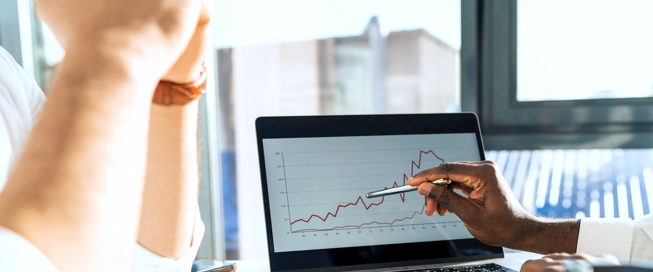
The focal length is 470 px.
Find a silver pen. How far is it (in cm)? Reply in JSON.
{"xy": [402, 189], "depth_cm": 61.5}
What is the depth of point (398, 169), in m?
0.700
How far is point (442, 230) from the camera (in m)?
0.689
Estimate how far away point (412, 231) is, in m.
0.677
